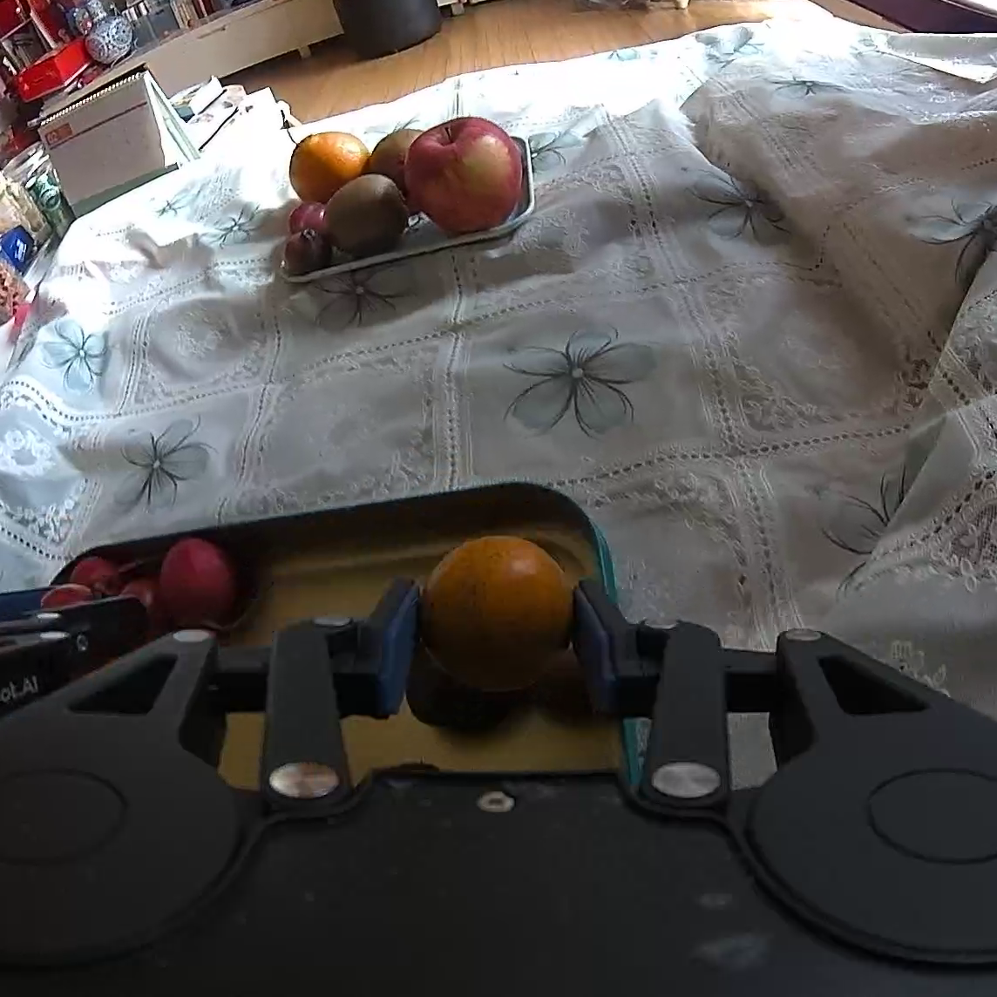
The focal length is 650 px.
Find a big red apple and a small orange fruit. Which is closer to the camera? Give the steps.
Big red apple: at (464, 176), depth ≈ 37.3 cm
Small orange fruit: at (498, 601), depth ≈ 12.2 cm
Comparison: 12.2 < 37.3
Closer: small orange fruit
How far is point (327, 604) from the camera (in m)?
0.288
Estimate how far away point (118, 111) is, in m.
0.799
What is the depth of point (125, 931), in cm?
3.3
